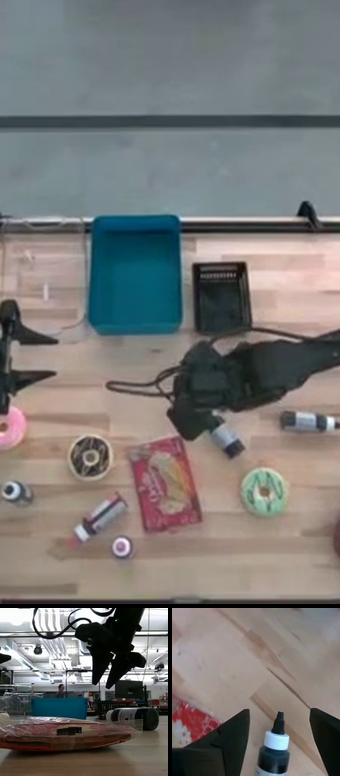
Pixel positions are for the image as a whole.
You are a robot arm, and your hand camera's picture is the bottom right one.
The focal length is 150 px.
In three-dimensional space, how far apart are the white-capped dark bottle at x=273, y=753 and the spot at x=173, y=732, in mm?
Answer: 121 mm.
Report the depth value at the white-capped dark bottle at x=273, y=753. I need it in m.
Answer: 0.157 m.
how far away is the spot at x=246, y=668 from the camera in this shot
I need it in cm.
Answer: 20.0 cm.
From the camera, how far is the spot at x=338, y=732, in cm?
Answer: 6.8 cm.
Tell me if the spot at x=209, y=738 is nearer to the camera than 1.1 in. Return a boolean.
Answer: False
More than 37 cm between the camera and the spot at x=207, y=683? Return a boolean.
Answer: False
